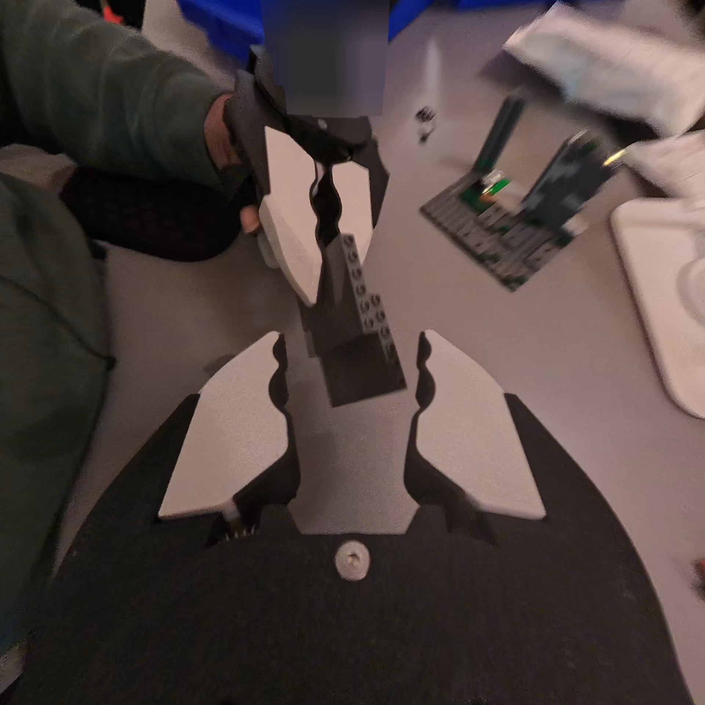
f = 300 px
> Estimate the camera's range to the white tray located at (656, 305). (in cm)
27.5cm.
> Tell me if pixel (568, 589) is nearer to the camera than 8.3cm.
Yes.
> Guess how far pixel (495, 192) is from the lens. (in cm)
31.0cm.
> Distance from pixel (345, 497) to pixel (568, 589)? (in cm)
19.1cm.
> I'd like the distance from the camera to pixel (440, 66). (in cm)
38.2cm.
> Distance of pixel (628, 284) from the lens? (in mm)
287mm.
